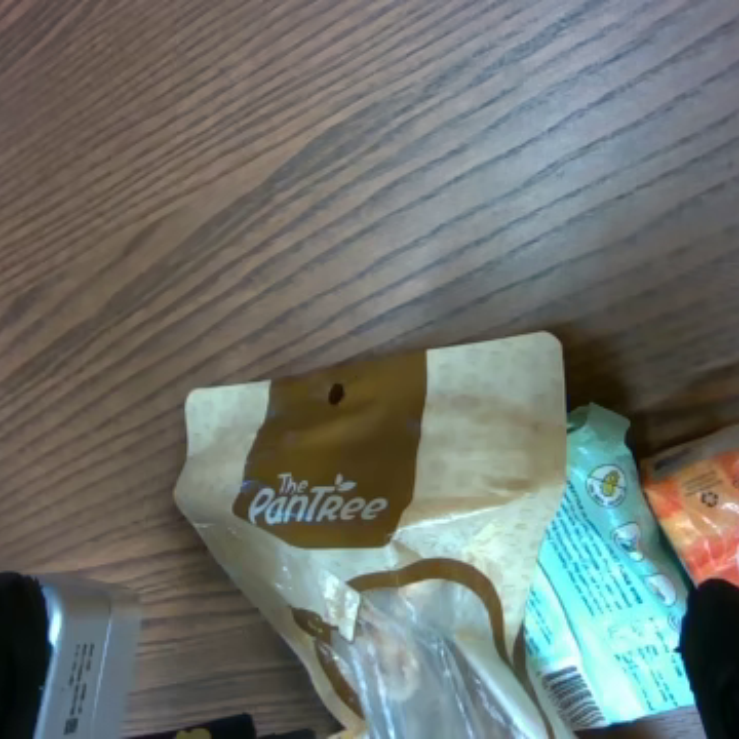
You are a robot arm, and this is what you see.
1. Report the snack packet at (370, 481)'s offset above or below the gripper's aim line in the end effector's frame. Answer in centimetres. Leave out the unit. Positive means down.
4.4
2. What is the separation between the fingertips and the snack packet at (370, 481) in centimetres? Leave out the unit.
10.7
